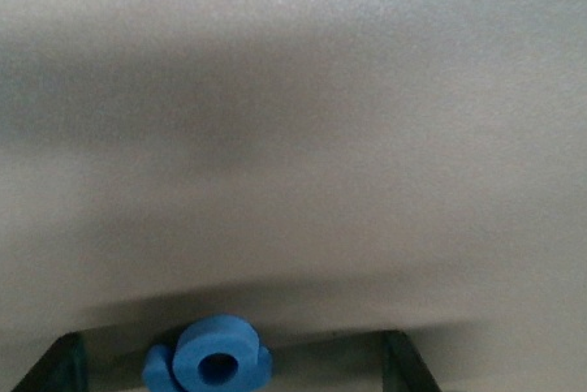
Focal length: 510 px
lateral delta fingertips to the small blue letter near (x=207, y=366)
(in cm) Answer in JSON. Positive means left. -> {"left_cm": 0.6}
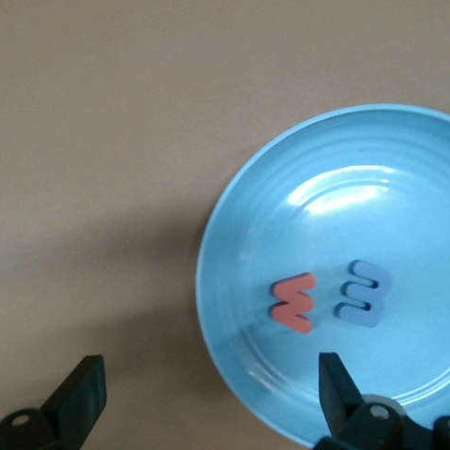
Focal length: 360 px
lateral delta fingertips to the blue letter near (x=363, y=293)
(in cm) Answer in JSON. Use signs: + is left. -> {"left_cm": -8.5}
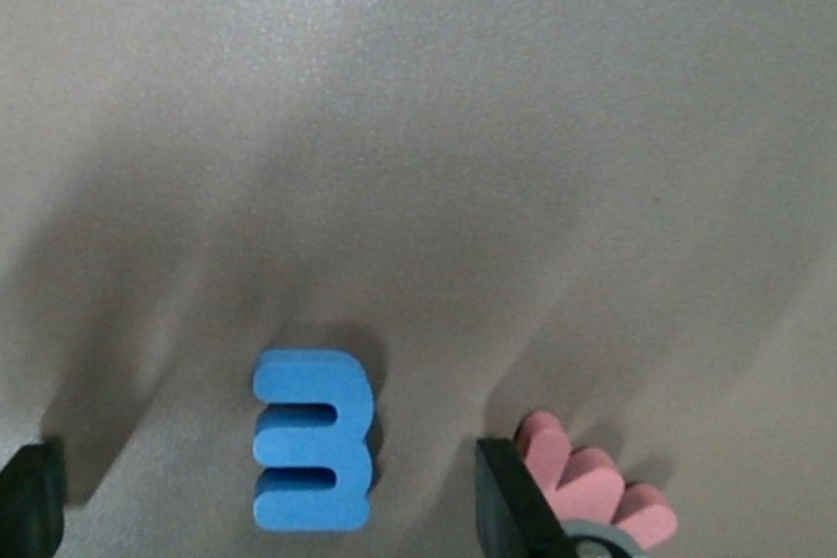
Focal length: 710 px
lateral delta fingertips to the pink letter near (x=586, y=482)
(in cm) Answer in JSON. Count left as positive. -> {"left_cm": -6.6}
